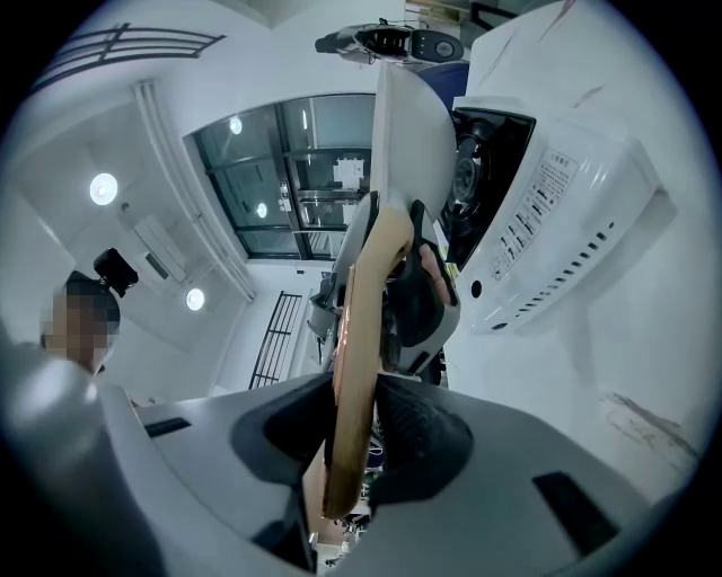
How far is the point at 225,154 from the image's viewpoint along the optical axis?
7.344ft

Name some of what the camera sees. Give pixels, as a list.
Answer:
- pan (413,136)
- stove (553,214)

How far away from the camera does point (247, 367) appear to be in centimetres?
375.1

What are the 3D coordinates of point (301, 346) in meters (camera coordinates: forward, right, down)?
(4.055, -1.405, 1.370)

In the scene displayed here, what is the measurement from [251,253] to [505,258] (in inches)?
215.01

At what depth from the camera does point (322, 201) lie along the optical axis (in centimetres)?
308.1

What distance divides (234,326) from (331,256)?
3.532 metres

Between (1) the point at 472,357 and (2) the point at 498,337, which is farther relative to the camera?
(1) the point at 472,357

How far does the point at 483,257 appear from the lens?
0.577 ft

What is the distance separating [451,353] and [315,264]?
419.9 centimetres

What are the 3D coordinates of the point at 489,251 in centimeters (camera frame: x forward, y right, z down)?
(16.6, 15.1, -4.6)

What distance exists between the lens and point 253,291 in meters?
5.040

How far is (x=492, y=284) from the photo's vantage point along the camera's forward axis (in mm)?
161

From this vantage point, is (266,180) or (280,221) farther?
(280,221)

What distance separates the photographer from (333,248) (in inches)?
162.43

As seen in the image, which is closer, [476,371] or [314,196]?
[476,371]

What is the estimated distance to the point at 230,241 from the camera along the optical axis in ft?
11.832

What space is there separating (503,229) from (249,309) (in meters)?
5.877
